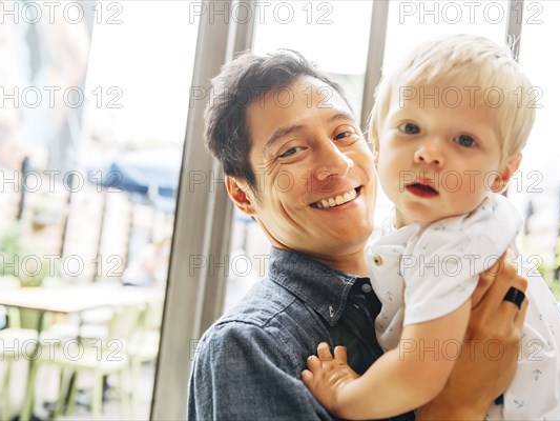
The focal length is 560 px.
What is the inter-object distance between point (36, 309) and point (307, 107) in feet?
4.64

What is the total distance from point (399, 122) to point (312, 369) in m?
0.50

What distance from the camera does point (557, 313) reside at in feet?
3.70

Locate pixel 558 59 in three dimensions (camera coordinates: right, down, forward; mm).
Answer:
(1122, -608, 2236)

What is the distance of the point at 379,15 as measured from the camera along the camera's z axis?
6.84ft

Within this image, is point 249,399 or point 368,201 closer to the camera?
point 249,399

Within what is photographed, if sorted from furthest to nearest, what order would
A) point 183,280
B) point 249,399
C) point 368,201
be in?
1. point 183,280
2. point 368,201
3. point 249,399

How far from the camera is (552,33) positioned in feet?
7.19

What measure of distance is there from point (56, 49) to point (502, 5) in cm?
171

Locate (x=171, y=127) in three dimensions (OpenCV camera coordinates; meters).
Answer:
(-0.42, -0.32, 2.19)

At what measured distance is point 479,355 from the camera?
1025 mm

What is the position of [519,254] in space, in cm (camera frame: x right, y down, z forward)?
(48, 9, 110)

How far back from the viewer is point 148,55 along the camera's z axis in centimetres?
223

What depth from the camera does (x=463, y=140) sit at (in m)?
1.00

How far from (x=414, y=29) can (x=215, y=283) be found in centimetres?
122

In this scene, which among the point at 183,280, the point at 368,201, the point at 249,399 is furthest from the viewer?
the point at 183,280

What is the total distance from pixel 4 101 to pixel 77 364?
107 cm

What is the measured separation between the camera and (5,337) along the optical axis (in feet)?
7.02

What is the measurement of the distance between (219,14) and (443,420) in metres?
1.61

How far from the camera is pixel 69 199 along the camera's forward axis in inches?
85.7

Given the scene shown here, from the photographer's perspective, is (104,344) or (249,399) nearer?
(249,399)

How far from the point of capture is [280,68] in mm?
1445

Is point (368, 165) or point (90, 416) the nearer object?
point (368, 165)
